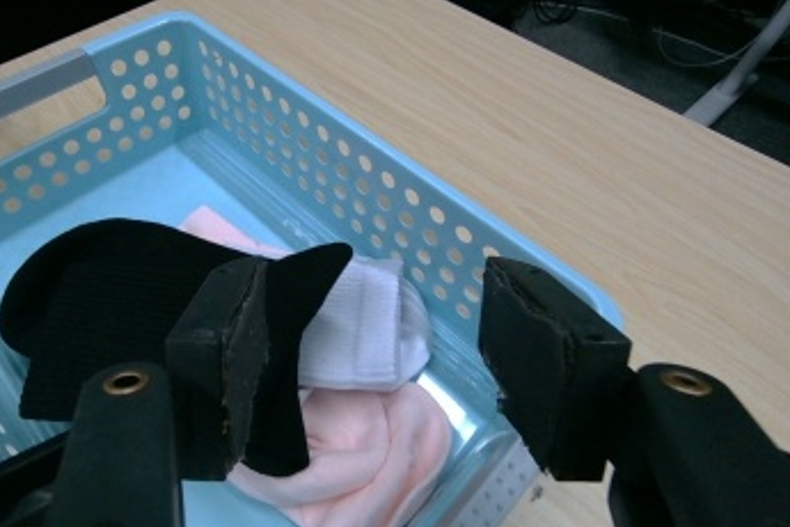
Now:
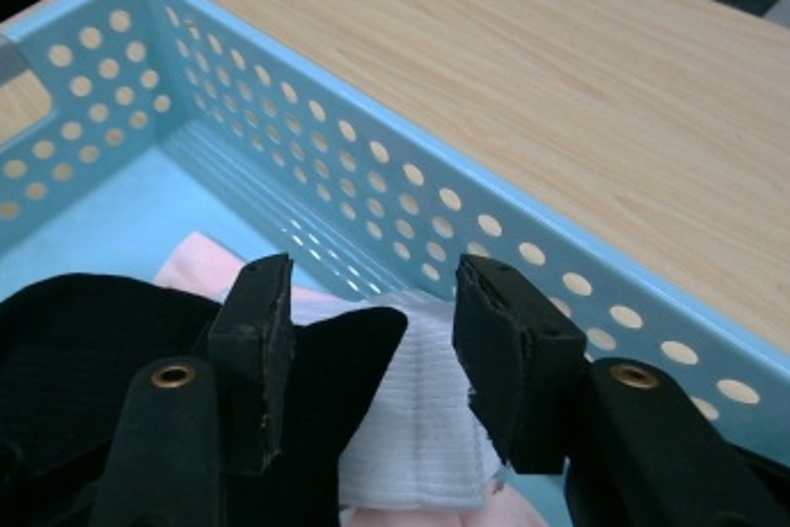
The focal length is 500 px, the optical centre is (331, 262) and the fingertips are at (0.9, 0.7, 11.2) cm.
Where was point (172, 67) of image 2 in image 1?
[196, 86]
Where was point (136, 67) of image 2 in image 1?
[169, 83]
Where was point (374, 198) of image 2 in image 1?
[359, 199]
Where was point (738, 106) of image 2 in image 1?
[615, 153]
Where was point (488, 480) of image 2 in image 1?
[403, 372]
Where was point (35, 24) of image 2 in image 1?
[106, 43]
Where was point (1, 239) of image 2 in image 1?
[50, 200]
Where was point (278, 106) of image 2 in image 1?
[275, 116]
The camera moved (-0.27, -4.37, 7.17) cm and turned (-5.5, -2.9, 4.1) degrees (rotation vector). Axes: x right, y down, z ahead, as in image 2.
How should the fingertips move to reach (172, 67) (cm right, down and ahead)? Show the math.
Match in image 1: (196, 86)
Lens distortion: small
With the camera's turn undone = (196, 86) rotated by (5.5, 2.9, -4.1) degrees = (204, 42)
Shift in x = 204 - 172 = 32 px
Pixels from centre = 204 - 331 = -127 px
Depth = (focal length * move right - pixels from centre * move ahead) / shift = (500 * (-0.27) - (-127) * 7.17) / 32 = (-135 - (-910.59)) / 32 = 775.59 / 32 = 24.2 cm
Right of the camera = (x - centre x) * depth / focal length = (172 - 331) * 24.2 / 500 = -7.7 cm
Down from the camera = (y - centre y) * depth / focal length = (67 - 262) * 24.2 / 500 = -9.4 cm
From the fingertips = (right, down, depth) - fingertips = (-7.7, -9.4, 24.2) - (0.9, 0.7, 11.2) = (-8.6, -10.1, 13.0) cm
Between the fingers? no
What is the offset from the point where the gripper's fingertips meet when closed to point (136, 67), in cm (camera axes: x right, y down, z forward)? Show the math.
Match in image 1: (169, 83)
Lens distortion: small
With the camera's turn undone = (169, 83) rotated by (5.5, 2.9, -4.1) degrees = (177, 42)
Shift in x = 177 - 136 = 41 px
Pixels from centre = 177 - 331 = -154 px
Depth = (focal length * move right - pixels from centre * move ahead) / shift = (500 * (-0.27) - (-154) * 7.17) / 41 = (-135 - (-1104.18)) / 41 = 969.18 / 41 = 23.6 cm
Right of the camera = (x - centre x) * depth / focal length = (136 - 331) * 23.6 / 500 = -9.2 cm
Down from the camera = (y - centre y) * depth / focal length = (67 - 262) * 23.6 / 500 = -9.2 cm
From the fingertips = (right, down, depth) - fingertips = (-9.2, -9.2, 23.6) - (0.9, 0.7, 11.2) = (-10.1, -9.9, 12.4) cm
Between the fingers? no
